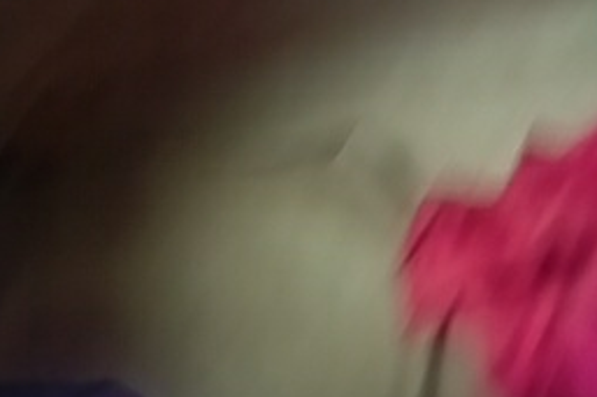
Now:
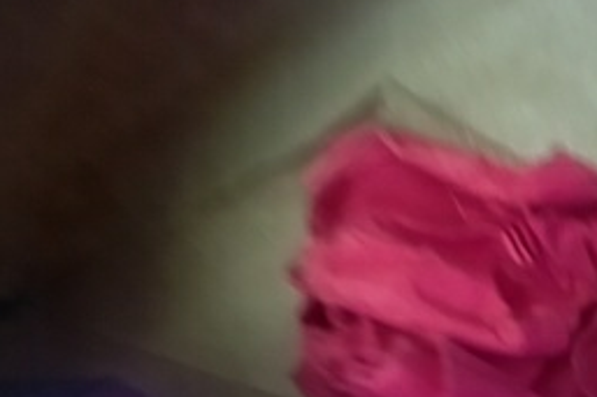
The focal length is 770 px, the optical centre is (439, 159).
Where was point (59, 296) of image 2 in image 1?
[32, 176]
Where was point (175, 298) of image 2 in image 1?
[124, 223]
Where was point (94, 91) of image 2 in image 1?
[113, 22]
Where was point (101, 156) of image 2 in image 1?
[105, 75]
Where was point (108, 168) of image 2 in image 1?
[109, 86]
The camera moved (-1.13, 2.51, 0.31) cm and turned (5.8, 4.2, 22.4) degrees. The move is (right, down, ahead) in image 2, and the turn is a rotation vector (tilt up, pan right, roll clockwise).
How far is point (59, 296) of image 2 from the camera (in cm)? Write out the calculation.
Same point in image 1: (32, 176)
Lens distortion: too large to triangulate
Estimated depth ≈ 13.7 cm
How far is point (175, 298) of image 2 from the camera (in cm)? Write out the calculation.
Same point in image 1: (124, 223)
Lens distortion: small
Without the rotation = (124, 223) rotated by (-5.8, -4.2, -22.4) degrees = (117, 438)
Disparity in y = 438 − 298 = 140 px
Pixels from centre = 438 − 159 = 279 px
Depth = (focal length × move down − pixels from centre × move ahead) ÷ disparity = (770 × 2.51 − 279 × 0.31) ÷ 140 = (1932.7 − 86.49) ÷ 140 = 1846.21 ÷ 140 = 13.2 cm
